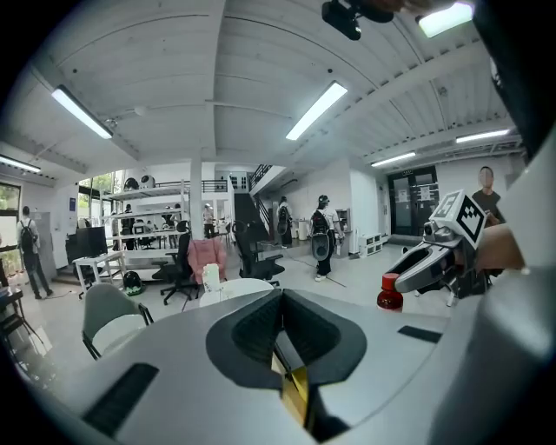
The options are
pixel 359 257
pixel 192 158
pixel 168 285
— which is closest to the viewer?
pixel 168 285

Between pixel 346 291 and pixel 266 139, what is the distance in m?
3.260

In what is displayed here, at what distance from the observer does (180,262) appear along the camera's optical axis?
1.573m

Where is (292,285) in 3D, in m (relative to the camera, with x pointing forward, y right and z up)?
(2.186, 0.227, -1.101)

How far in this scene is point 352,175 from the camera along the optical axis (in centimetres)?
312.3

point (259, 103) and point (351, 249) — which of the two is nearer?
point (259, 103)

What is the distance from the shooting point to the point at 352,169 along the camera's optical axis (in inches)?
123.06

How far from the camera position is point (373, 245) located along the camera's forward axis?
10.435 feet

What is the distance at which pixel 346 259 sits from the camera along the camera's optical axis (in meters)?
3.133

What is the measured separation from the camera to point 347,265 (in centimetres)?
278.1

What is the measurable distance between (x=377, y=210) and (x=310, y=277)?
316.2 centimetres

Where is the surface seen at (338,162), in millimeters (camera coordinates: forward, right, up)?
(3326, 1662, 1734)

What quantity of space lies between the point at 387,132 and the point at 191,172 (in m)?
4.334

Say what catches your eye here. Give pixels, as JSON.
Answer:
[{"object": "bottle", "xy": [390, 292]}]

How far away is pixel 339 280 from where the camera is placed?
219.2 cm

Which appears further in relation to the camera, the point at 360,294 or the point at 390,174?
the point at 390,174

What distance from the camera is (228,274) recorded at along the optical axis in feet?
8.778

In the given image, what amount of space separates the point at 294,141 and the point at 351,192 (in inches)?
75.21
